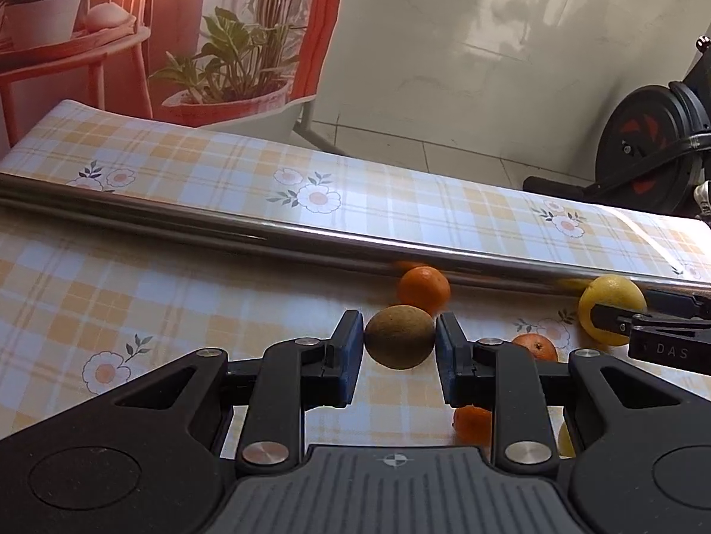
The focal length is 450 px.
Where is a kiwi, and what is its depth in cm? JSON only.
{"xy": [399, 333], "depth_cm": 13.4}
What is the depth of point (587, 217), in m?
0.497
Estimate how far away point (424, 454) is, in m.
0.061
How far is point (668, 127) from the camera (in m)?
1.111
